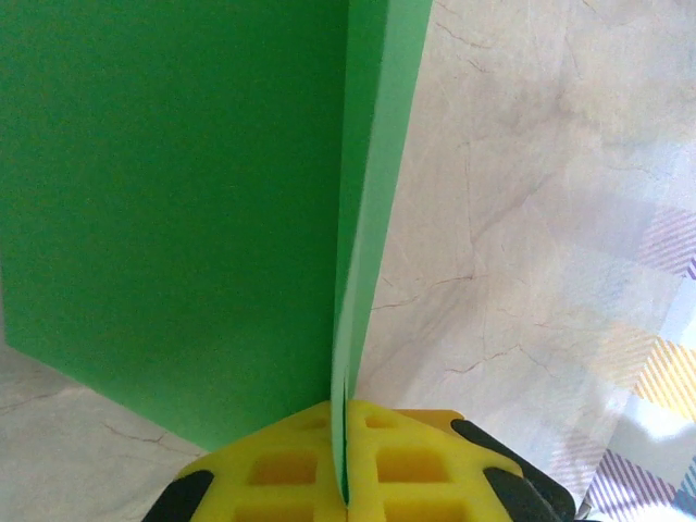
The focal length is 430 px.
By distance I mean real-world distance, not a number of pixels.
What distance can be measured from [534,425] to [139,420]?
292mm

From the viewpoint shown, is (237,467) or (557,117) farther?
(557,117)

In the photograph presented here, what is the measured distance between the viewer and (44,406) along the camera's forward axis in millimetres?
86

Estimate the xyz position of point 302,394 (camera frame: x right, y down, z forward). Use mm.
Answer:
(-12, 39, 126)

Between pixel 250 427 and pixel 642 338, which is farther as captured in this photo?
pixel 642 338

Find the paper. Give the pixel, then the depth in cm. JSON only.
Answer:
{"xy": [163, 196], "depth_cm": 8.5}

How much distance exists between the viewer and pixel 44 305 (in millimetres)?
79

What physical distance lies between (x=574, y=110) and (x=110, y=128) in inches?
7.61

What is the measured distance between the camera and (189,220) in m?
0.090

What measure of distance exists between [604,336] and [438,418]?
29.0 centimetres

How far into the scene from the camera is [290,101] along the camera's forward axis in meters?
0.096

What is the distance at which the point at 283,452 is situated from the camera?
2.77 inches

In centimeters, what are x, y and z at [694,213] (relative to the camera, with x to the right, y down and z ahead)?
(36.3, -5.0, 43.5)

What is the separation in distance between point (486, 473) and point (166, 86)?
8.5 centimetres

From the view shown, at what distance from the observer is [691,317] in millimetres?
540

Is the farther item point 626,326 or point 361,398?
point 626,326

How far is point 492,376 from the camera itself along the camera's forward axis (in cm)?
22.9

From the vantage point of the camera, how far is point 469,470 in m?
0.062
